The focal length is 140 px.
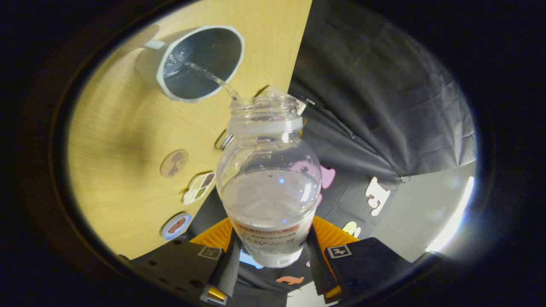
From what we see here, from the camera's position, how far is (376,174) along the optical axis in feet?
3.06

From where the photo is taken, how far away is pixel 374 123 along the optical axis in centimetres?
75.6

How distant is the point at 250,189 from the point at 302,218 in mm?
37

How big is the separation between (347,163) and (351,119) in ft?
1.21

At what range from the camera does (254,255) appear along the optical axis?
10.5 cm

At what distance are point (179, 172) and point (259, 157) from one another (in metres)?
0.32

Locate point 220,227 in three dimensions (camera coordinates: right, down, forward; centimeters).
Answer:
(-5.0, 7.0, 10.4)

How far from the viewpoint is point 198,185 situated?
15.71 inches

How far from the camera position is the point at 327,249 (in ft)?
0.22

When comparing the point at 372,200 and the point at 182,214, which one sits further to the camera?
the point at 372,200

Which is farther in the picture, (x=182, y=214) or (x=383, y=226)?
(x=383, y=226)

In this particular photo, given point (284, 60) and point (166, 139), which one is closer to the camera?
point (166, 139)

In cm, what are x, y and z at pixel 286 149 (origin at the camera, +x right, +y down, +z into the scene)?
(0.6, -0.6, 7.5)

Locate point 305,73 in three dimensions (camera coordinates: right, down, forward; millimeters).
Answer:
(191, -639, 743)

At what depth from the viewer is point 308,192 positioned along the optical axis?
0.07 metres

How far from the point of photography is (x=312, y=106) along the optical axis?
0.95 m

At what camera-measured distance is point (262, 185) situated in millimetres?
72

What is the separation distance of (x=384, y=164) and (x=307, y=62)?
1.10m

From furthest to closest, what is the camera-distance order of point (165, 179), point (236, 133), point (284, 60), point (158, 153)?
point (284, 60) → point (165, 179) → point (158, 153) → point (236, 133)

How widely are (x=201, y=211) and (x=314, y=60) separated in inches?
49.37

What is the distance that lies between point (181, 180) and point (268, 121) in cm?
37.1

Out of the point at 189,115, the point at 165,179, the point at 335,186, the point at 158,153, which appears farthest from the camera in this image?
the point at 335,186

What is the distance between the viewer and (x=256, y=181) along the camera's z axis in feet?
0.24
